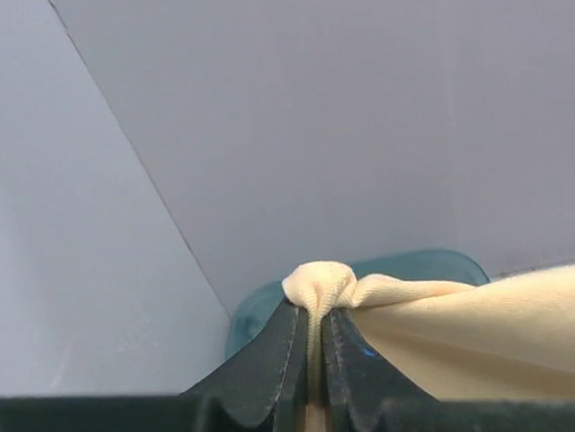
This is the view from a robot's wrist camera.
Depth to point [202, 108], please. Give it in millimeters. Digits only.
615
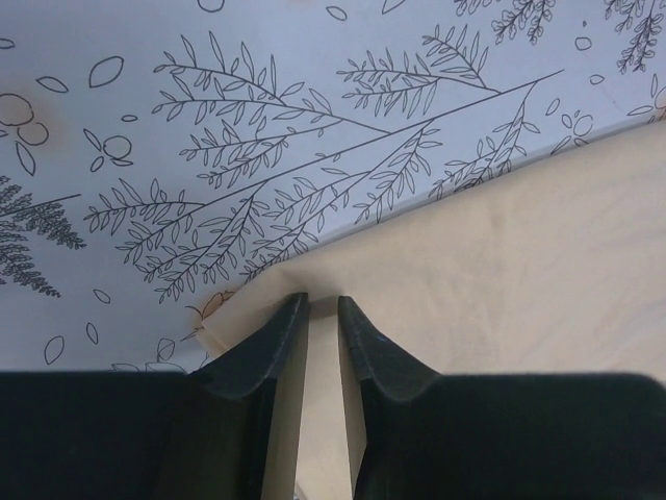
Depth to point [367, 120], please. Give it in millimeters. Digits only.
126
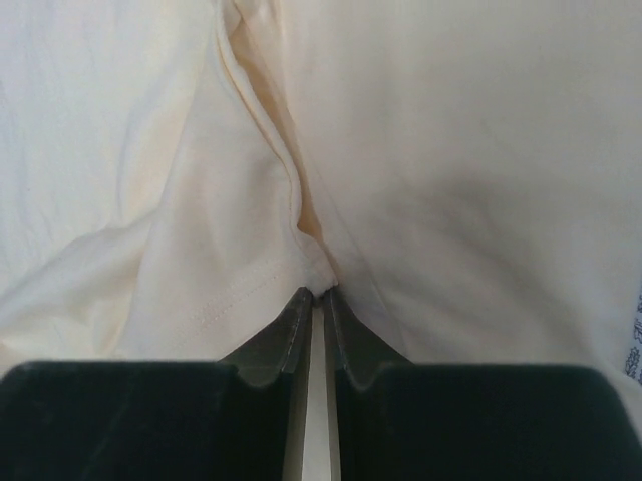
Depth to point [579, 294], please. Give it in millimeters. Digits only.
118
